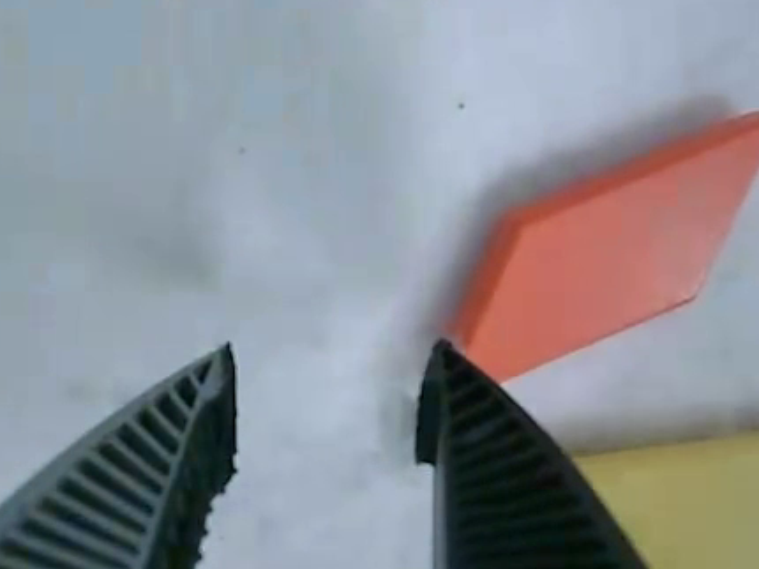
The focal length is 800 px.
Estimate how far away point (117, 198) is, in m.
0.14
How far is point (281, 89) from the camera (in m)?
0.13
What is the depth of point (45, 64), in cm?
13.1
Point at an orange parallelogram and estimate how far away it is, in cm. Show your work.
Pixel: (618, 246)
Edge pixels: (449, 320), (749, 191)
Size in pixels = sqrt((749 - 449)^2 + (320 - 191)^2) = 327 px
True size ≈ 5.4 cm
Depth = focal length * true size / size in pixels = 800 * 5.4 / 327 = 13.2 cm
